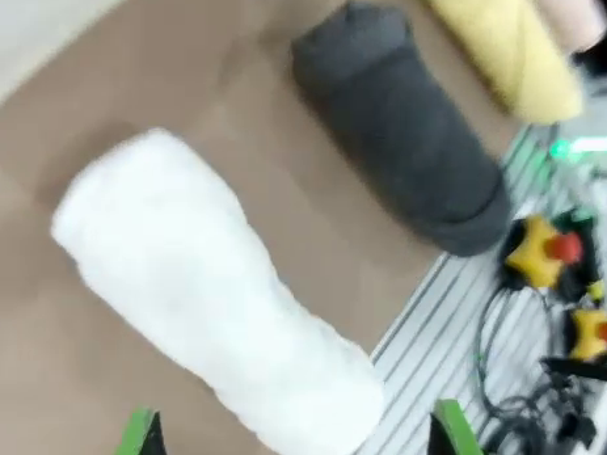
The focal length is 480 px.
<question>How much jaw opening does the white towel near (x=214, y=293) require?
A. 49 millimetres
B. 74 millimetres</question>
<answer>B.</answer>
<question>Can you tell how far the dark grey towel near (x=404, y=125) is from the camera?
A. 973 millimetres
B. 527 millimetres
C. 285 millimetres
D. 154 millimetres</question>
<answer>C.</answer>
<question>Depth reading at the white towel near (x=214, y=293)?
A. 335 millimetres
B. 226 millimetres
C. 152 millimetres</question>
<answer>B.</answer>
